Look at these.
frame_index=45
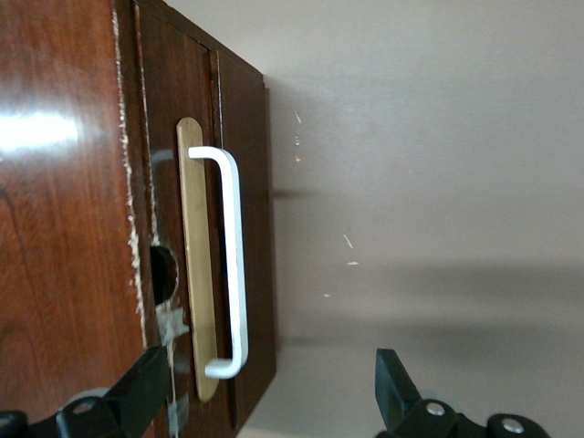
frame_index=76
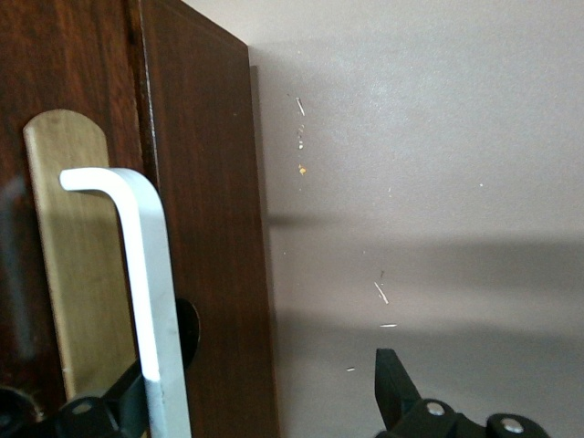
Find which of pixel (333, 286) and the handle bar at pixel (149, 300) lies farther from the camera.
pixel (333, 286)
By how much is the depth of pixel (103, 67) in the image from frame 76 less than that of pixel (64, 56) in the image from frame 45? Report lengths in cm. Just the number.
5.5
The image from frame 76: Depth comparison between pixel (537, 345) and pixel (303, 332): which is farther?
pixel (303, 332)
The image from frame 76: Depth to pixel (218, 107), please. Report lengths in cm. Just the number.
21.2
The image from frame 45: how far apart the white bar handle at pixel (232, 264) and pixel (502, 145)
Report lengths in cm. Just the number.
26.8
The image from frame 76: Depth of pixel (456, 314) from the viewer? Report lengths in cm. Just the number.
23.0
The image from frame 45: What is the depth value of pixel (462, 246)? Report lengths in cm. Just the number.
34.6
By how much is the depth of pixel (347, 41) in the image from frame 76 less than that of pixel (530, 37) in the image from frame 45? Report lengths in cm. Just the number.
7.8
